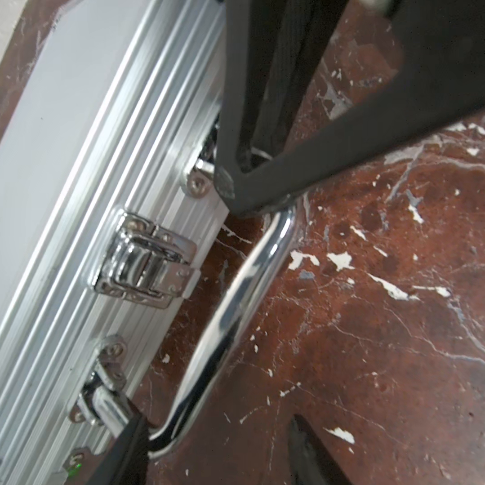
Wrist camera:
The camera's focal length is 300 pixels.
<question>How much further along its pointing direction must the tool tip go to reach the level of the chrome metal handle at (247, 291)? Roughly is fine. Say it as you would aloud.</question>
<answer>one centimetre</answer>
<question>is the latch at (148, 274) left of the jaws
(yes/no)</question>
<answer>yes</answer>
<question>How far does the hand have to reach forward to get level with the latch at (148, 274)? Roughly is fine. Say it as you would aloud.</question>
<answer>four centimetres</answer>
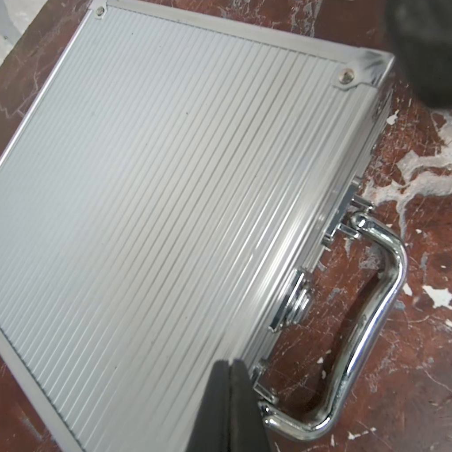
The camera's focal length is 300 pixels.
<question>is the chrome metal handle left of the jaws
(yes/no)</question>
<answer>no</answer>
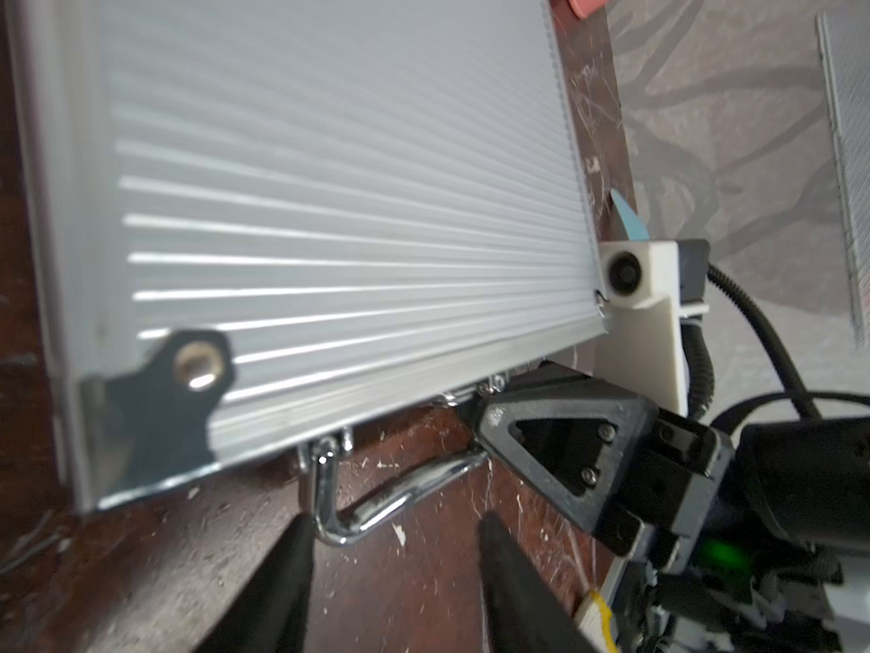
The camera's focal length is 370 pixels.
<question>is the chrome metal handle left of the jaws
(yes/no)</question>
<answer>yes</answer>
